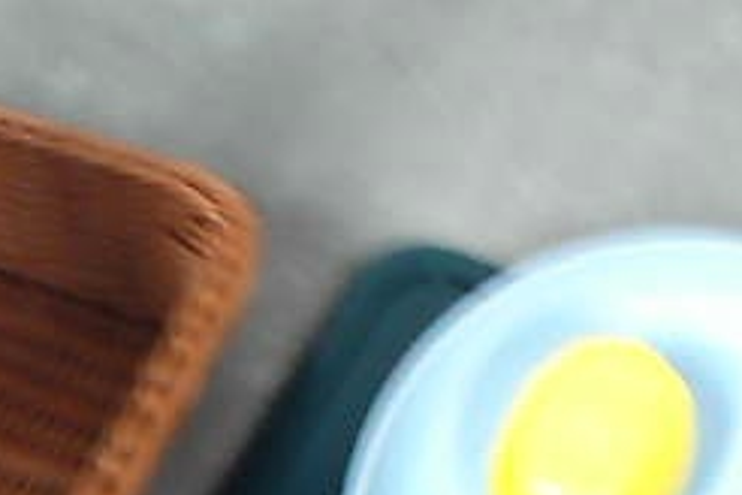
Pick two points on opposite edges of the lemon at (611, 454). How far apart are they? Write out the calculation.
Actual span ~ 5.8 cm
Edge pixels: (493, 454), (695, 454)
Span in pixels = 695 - 493 = 202 px
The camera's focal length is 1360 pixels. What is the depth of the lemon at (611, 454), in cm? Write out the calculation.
Distance = focal length * actual span / span in pixels = 1360 * 5.8 / 202 = 39.0 cm
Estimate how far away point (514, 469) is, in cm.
38.3
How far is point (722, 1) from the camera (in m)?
0.532
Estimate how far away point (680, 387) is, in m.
0.394
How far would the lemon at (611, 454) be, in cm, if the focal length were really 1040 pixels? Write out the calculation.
Distance = focal length * actual span / span in pixels = 1040 * 5.8 / 202 = 29.9 cm
